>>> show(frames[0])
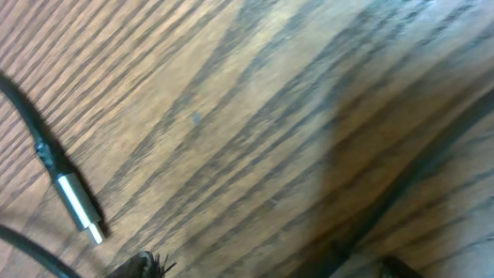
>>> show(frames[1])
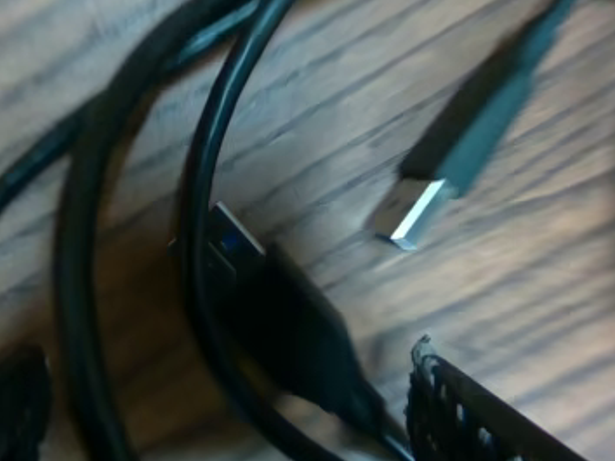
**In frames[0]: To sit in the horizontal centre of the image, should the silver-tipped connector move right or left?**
right

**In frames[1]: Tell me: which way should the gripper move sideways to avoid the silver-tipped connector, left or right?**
left

